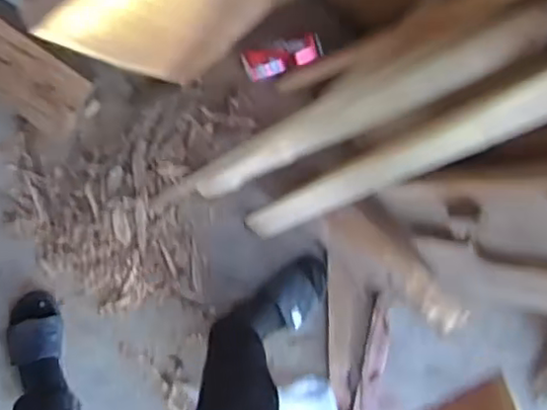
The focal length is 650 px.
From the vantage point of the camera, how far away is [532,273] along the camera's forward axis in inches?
41.13

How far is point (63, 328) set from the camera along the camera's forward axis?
1312 mm

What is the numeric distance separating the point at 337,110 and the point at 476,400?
1.594 ft

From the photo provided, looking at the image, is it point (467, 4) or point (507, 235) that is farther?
point (507, 235)

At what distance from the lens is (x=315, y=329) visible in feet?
4.339

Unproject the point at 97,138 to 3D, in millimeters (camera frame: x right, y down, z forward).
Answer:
(-343, -132, 1243)

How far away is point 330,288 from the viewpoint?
1.305 metres

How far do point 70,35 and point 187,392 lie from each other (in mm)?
832

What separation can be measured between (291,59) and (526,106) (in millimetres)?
481

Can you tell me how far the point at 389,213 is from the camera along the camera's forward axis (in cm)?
117.9

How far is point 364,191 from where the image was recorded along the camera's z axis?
3.814 ft

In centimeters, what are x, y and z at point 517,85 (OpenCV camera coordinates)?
(32.2, -16.0, 84.3)

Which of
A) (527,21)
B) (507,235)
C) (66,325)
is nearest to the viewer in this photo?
(527,21)

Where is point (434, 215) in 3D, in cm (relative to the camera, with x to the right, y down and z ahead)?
(27.2, 1.3, 110.6)

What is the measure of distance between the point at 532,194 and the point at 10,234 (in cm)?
95.3

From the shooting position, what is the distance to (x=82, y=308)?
131.0 cm

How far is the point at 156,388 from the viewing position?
53.16 inches

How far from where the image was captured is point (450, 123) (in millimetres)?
953

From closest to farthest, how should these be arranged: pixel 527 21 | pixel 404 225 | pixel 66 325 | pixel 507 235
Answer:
1. pixel 527 21
2. pixel 507 235
3. pixel 404 225
4. pixel 66 325

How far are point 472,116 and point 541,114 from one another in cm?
11.2

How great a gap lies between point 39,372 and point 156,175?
437 millimetres

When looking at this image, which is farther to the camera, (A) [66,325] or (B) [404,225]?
(A) [66,325]
